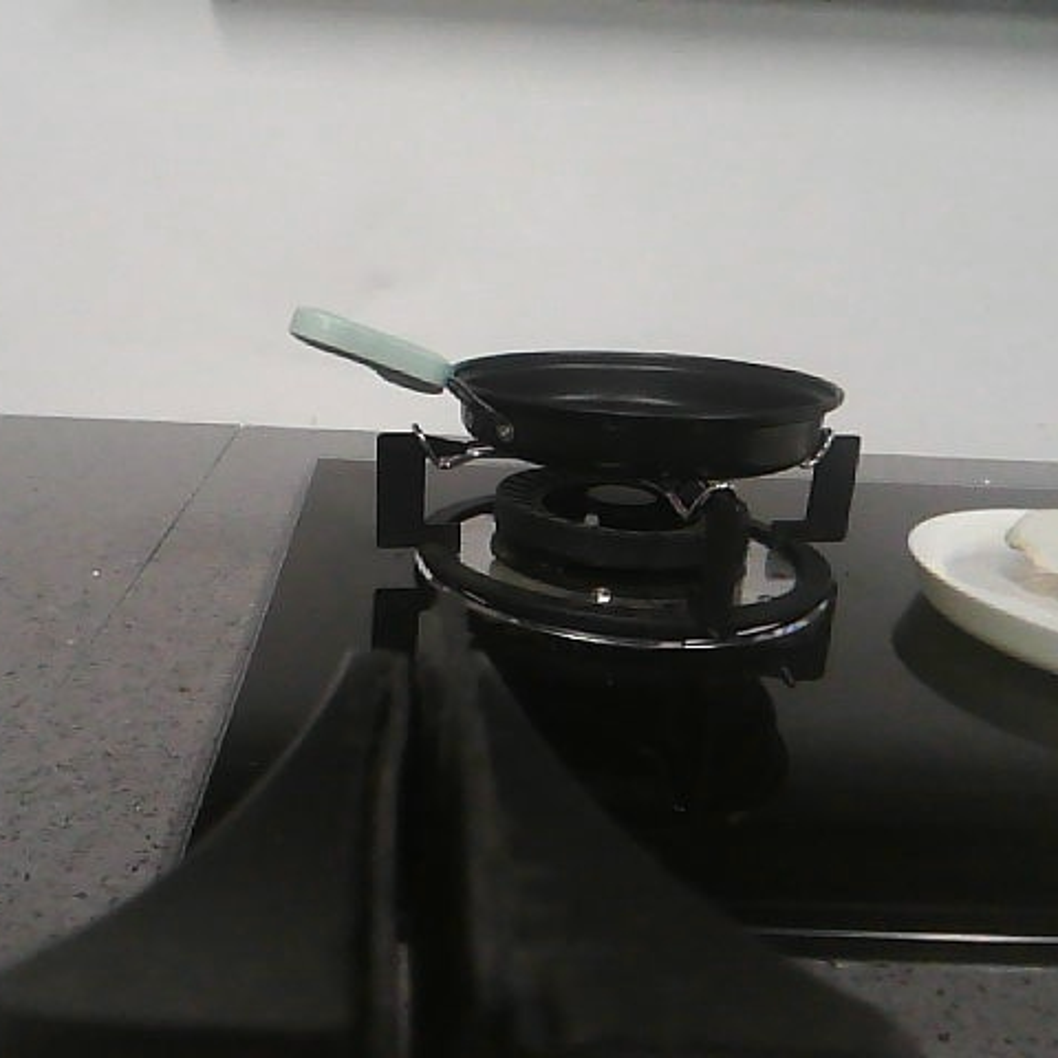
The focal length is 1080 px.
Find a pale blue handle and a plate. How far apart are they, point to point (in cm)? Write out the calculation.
Pale blue handle: pixel (408, 364), depth ≈ 39.8 cm
Plate: pixel (1026, 611), depth ≈ 41.4 cm
Offset across the image ≈ 25.2 cm
Depth offset = 41.4 − 39.8 = 1.6 cm
Distance = √(offset across the image² + depth offset²) = √(25.2² + 1.6²) = 25.3 cm
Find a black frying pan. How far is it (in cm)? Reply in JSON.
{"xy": [693, 424], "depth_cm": 38.7}
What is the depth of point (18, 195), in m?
0.699
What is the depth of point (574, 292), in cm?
72.2
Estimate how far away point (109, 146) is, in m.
0.690
